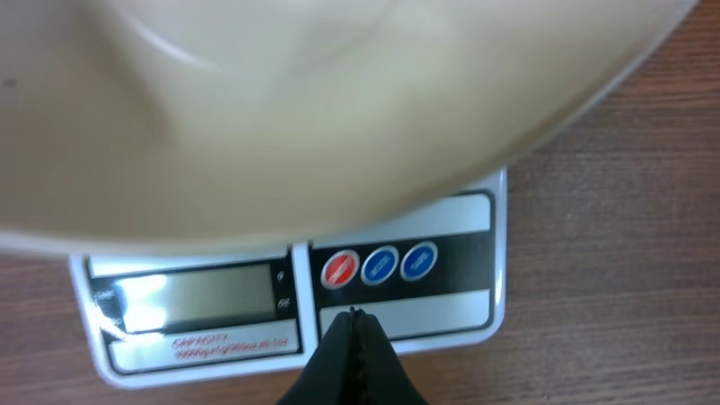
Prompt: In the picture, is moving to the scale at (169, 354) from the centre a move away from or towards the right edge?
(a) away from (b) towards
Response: (a) away from

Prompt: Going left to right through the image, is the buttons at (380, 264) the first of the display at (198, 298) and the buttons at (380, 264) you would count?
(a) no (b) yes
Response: (a) no

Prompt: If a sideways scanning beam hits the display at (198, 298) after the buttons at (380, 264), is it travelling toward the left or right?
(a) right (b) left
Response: (b) left

